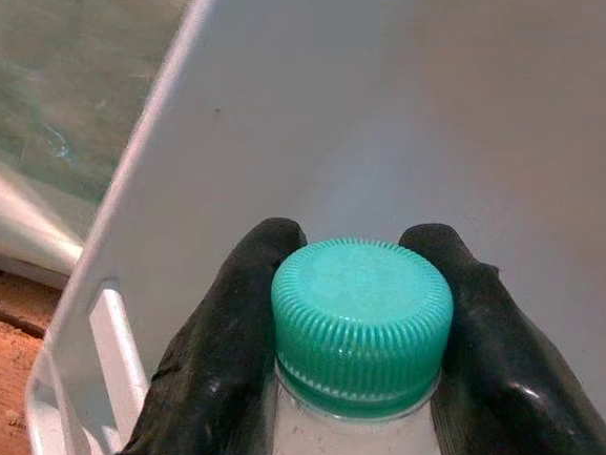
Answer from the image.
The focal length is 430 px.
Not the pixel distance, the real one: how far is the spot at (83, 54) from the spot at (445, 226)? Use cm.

Straight line: 35.1 cm.

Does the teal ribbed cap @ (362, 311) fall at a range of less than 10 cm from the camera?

yes

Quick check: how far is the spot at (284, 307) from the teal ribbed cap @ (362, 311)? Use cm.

roughly 1.2 cm

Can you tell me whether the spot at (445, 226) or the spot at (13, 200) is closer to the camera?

Closer: the spot at (445, 226)

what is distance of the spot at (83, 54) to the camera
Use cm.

Depth: 33.7 cm.

